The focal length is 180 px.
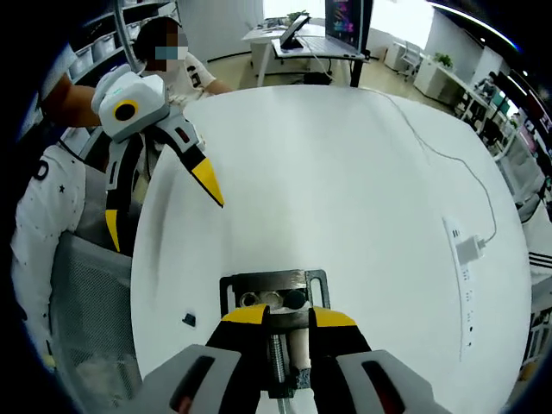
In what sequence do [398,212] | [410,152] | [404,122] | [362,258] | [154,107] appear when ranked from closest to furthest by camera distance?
1. [154,107]
2. [362,258]
3. [398,212]
4. [410,152]
5. [404,122]

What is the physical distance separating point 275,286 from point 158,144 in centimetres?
79.4

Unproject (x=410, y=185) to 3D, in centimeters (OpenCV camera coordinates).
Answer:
(23.5, -6.2, 28.0)

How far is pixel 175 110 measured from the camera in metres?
0.15

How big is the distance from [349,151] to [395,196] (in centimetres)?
11.7

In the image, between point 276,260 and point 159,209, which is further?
point 159,209

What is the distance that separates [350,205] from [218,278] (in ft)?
0.71

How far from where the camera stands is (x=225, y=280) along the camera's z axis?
218 mm

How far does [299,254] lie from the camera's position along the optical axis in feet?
0.78

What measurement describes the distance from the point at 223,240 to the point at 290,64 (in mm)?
2966

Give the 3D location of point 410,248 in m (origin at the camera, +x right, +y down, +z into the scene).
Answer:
(0.196, 0.047, 0.233)

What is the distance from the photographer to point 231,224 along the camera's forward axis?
0.839 feet

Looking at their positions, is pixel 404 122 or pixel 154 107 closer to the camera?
pixel 154 107

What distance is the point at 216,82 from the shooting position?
0.66 m

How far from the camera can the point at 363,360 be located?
46 millimetres

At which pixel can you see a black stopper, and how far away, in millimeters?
(296,297), 154 millimeters

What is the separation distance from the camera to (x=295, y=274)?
18.5cm

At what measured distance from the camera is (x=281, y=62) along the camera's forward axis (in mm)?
1951
